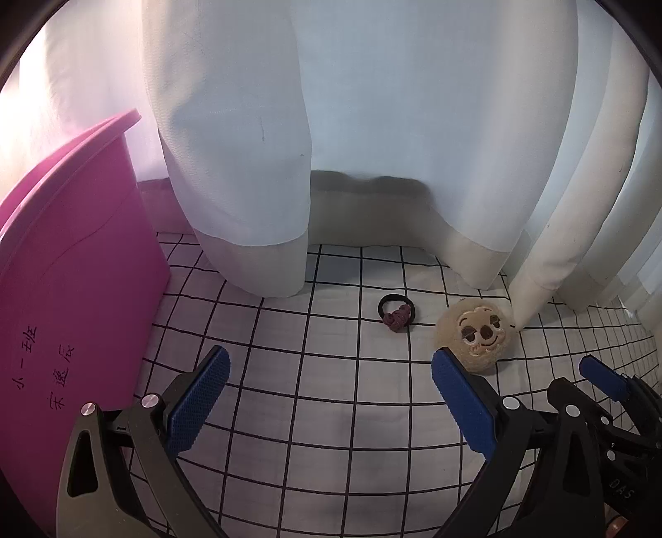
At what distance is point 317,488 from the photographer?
140mm

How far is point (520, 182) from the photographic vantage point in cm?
14.2

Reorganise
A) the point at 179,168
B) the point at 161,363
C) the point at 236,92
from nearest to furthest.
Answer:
1. the point at 236,92
2. the point at 179,168
3. the point at 161,363

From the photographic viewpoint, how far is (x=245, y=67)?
9.7cm

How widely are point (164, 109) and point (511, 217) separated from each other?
0.26m

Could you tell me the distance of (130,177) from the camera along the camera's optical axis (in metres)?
0.15

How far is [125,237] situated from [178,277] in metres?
0.10

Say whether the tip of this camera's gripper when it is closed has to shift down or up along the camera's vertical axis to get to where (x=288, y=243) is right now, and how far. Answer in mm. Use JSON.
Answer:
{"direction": "up", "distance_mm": 62}

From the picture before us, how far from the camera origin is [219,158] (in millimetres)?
136

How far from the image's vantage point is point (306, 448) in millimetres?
160

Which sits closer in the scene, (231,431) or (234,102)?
(234,102)

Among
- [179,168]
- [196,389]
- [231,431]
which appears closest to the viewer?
[196,389]

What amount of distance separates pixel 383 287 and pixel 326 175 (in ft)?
0.41

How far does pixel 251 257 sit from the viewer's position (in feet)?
0.67

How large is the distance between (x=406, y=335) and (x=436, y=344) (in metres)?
0.03

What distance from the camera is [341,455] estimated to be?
158 mm

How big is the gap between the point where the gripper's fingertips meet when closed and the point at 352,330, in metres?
0.10

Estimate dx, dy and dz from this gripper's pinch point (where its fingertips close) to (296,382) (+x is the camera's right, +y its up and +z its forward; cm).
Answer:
(-2.8, -5.2, 6.3)

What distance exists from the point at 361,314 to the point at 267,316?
0.09 m

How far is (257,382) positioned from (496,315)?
0.22 metres

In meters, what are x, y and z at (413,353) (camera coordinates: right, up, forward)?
(0.074, -0.068, 0.212)

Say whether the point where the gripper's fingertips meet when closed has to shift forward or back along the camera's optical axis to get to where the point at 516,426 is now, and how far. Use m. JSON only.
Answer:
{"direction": "back", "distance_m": 0.079}

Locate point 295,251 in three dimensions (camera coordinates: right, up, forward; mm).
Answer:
(-30, 21, 212)

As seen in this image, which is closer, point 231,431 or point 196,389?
point 196,389

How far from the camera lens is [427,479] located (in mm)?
142

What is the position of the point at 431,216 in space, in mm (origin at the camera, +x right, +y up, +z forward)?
(104, 62, 244)
